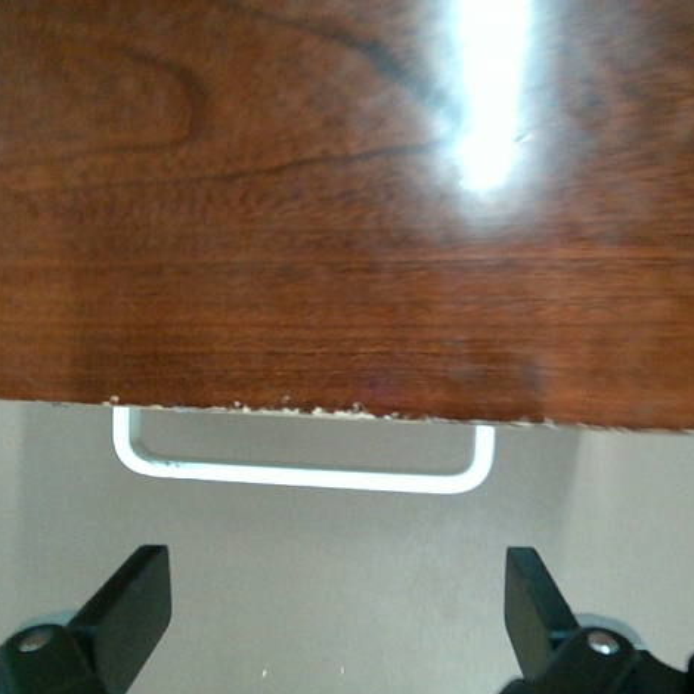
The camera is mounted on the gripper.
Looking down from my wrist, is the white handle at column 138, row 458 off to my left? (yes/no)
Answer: Yes
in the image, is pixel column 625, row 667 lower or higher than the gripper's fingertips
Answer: Lower
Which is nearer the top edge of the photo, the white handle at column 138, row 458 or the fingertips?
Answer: The white handle at column 138, row 458
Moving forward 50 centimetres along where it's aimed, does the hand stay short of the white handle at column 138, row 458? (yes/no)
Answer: No
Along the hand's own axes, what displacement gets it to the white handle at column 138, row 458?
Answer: 15.9 centimetres to the left / 2.9 centimetres down / 24.3 centimetres forward
